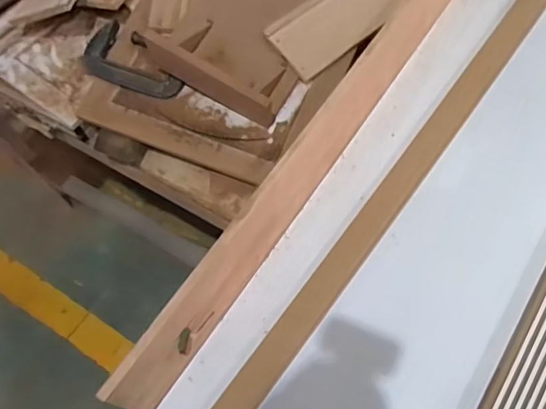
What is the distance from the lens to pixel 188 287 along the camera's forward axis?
0.681 metres

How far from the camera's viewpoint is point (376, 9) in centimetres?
96.8

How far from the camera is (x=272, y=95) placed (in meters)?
0.935

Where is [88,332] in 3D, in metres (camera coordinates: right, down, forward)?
(-0.629, 0.451, 1.855)

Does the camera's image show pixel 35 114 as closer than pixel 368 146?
No

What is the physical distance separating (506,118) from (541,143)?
7.8 cm

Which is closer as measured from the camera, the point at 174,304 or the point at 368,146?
the point at 174,304

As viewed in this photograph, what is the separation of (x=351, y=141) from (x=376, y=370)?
404mm

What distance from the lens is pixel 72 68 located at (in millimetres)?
1048

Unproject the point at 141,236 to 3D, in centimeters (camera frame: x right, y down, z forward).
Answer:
(-46.2, 12.1, 194.0)

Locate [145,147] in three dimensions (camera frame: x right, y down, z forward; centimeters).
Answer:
(-22.1, -9.8, 98.0)

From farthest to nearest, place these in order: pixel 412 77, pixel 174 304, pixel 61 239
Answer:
1. pixel 61 239
2. pixel 412 77
3. pixel 174 304

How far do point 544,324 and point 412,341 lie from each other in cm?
19.3

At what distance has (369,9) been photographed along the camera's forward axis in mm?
967

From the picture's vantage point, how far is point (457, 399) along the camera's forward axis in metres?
0.694

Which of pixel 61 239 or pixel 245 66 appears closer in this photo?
pixel 245 66

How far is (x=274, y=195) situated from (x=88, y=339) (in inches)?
53.12

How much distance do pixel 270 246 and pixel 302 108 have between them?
273mm

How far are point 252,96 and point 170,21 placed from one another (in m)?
0.247

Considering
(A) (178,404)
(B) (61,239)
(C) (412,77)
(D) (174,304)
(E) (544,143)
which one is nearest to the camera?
(D) (174,304)

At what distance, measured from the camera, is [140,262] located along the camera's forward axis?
1.938 m

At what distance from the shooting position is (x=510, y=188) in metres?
0.845

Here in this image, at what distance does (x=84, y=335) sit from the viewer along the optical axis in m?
1.847
